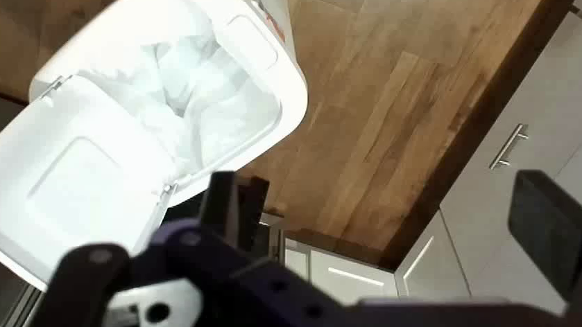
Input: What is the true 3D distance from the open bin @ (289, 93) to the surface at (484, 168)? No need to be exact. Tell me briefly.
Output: I'd say 0.7 m.
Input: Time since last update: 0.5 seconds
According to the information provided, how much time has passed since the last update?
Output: The time since the last update is 0.5 seconds.
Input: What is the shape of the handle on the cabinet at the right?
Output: A straight bar
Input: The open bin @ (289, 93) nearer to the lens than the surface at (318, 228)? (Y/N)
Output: Y
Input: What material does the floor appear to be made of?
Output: The floor appears to be made of wood.
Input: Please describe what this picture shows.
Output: The picture shows an open white bin with a pale liner inside, standing on a brown plank floor near white cabinets, with dark gripper parts in the foreground.
